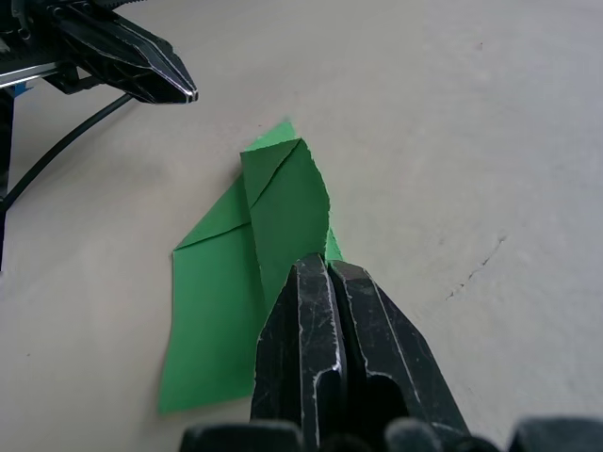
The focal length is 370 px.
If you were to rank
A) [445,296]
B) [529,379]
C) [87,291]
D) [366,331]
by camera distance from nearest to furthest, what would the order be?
[366,331] → [529,379] → [445,296] → [87,291]

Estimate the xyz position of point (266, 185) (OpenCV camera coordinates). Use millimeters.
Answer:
(-15, -16, 156)

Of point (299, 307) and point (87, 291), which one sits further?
point (87, 291)

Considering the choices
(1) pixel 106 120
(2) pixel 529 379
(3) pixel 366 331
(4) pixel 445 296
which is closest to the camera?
(3) pixel 366 331

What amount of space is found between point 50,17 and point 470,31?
0.213m

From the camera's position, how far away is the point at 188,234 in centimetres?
17.4

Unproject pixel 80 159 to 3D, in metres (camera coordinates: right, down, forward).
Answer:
(-0.150, -0.044, 0.248)

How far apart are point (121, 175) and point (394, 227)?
0.170 metres

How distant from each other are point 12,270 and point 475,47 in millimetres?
279

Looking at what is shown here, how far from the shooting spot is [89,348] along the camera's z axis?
15.0 centimetres

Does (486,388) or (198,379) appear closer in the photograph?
(486,388)

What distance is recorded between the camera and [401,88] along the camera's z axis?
19.4 centimetres

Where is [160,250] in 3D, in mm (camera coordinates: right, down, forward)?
(-67, 13, 174)

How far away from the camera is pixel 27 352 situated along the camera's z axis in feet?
0.525

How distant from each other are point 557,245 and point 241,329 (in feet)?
0.364

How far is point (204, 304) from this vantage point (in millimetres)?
146

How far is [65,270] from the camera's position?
18.6 centimetres

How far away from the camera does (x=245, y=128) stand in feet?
0.704

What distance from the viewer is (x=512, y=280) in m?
0.116

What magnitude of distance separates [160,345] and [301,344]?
100 millimetres

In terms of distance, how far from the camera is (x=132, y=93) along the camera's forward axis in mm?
177

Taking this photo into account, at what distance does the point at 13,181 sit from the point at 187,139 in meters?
0.138
